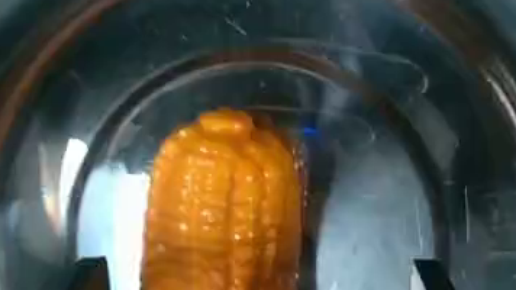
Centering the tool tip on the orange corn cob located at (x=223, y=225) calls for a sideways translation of 0.01 metres left.
